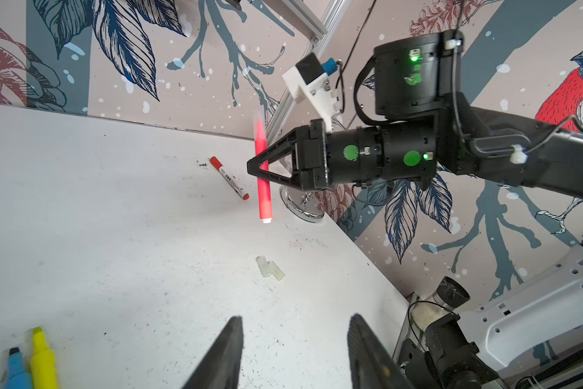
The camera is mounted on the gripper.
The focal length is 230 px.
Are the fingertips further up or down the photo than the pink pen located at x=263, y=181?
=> down
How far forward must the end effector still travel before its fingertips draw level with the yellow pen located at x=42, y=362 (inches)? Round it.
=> 2 inches
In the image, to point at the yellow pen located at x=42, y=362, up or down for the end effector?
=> down
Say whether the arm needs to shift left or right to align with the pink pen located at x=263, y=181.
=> left
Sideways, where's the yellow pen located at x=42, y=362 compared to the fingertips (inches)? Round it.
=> left: 9 inches
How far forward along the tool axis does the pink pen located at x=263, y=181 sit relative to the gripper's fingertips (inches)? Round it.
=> 8 inches
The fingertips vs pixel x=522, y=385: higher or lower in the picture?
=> higher
